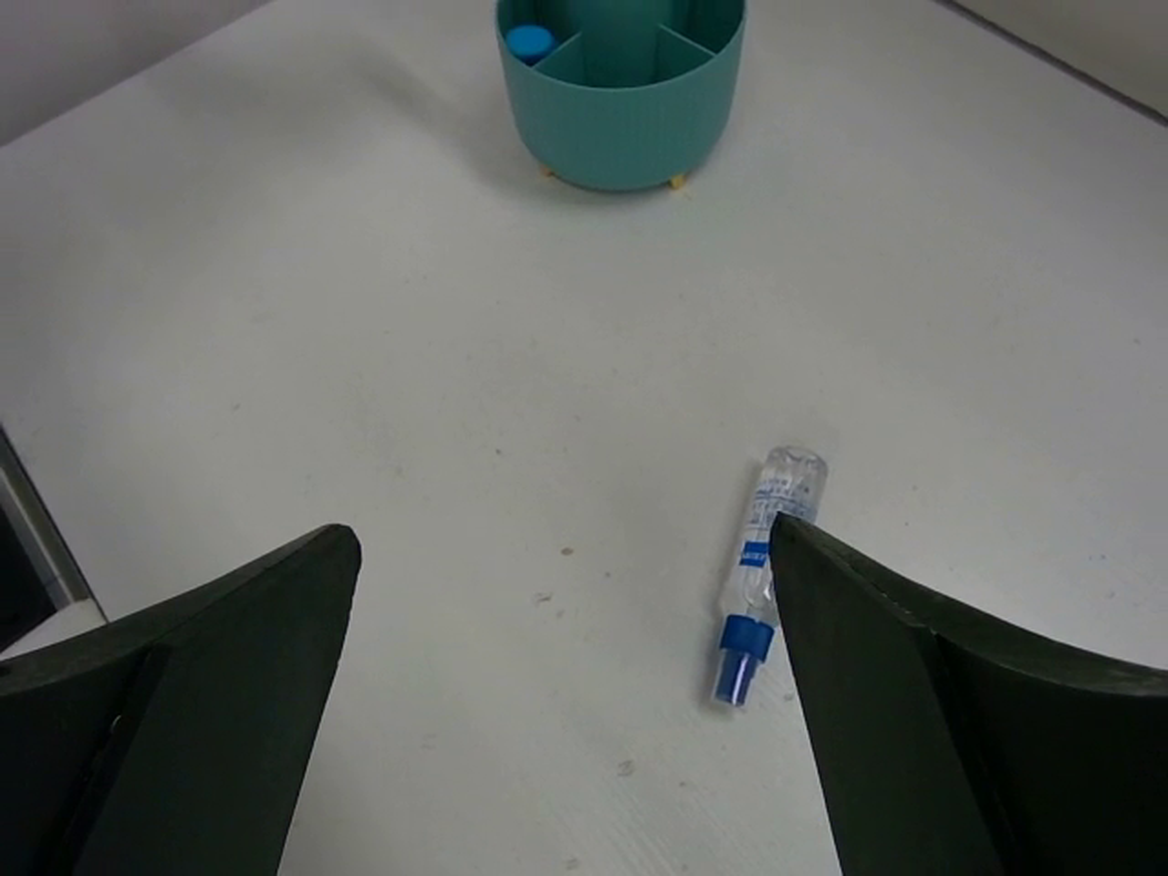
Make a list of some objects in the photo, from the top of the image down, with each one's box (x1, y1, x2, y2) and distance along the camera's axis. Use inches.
teal pen holder: [496, 0, 745, 192], 15.4 in
blue round cap: [506, 26, 555, 64], 15.5 in
blue white marker: [714, 447, 829, 706], 14.1 in
blue round cap: [719, 615, 776, 662], 13.1 in

